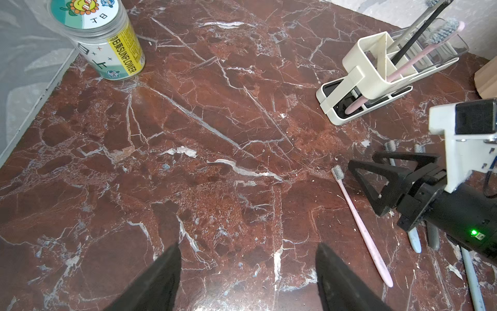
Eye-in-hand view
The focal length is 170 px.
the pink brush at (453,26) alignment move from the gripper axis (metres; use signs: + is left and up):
(-0.191, 0.114)
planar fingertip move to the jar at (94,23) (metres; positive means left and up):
(0.194, 0.128)
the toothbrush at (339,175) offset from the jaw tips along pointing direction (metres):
0.198
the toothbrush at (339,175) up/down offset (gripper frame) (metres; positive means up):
-0.083
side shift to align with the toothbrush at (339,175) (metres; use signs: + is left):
-0.163
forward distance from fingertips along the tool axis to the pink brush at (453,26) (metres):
0.132
